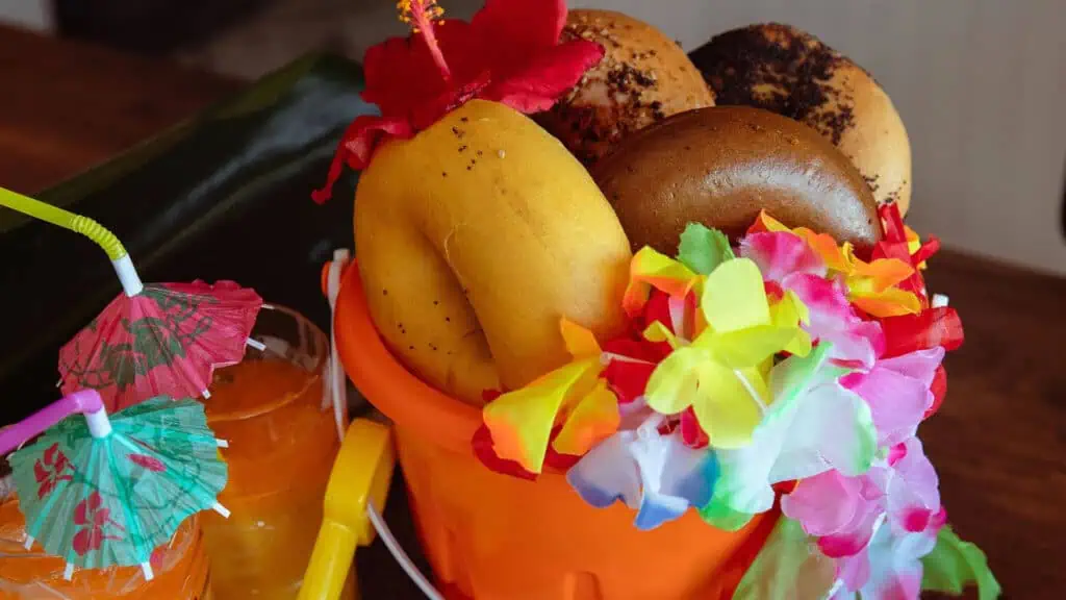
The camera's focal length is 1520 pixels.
how long is the plain bagel seen at <734, 179> actually, not in the image
Use cm. Number only.

10.5

Hey, how wide's the yellow silk flower seen at <728, 354>? Use cm. Number only.

5.3

What's the spatial distance between the pink cocktail umbrella seen at <160, 342> and the yellow silk flower seen at <728, 354>? Use cm. Number only.

21.6

